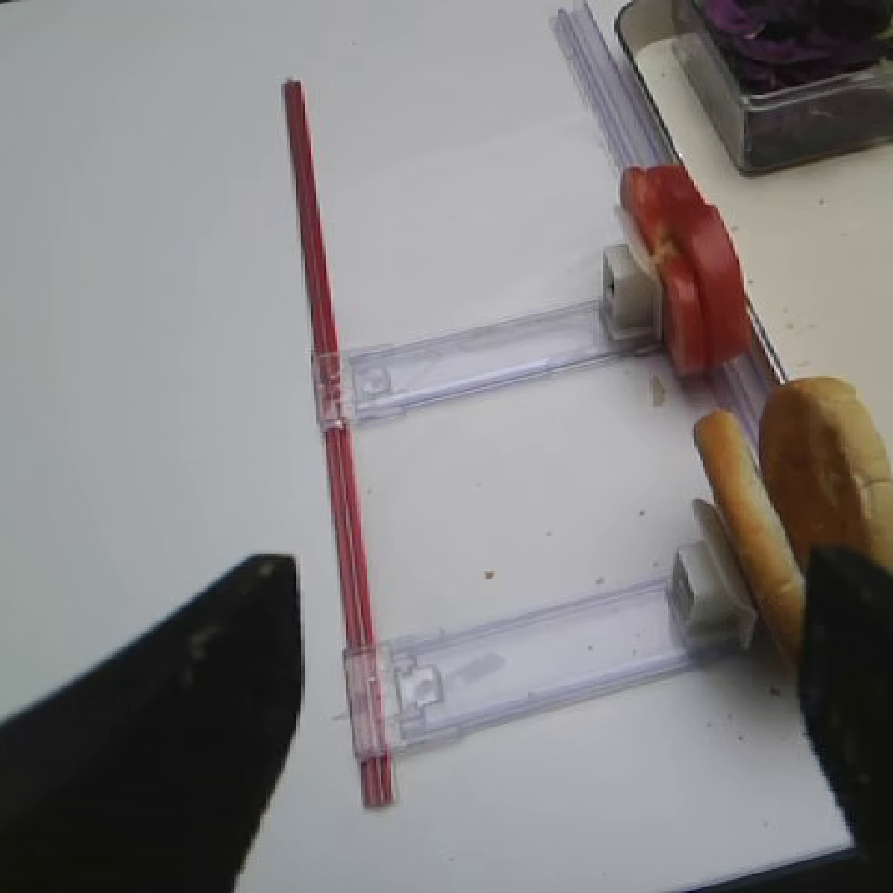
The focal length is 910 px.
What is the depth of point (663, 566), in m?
0.349
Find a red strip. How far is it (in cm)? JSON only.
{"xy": [339, 441], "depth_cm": 39.2}
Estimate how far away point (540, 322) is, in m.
0.418
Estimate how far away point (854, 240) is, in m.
0.428
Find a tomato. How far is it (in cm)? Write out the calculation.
Pixel: (681, 306)
Opposite edges: (679, 257), (686, 374)
Size in pixels = sqrt((686 - 679)**2 + (374 - 257)**2) = 117 px
Real size ~ 4.6 cm
Depth = focal length * real size / size in pixels = 910 * 4.6 / 117 = 35.8 cm
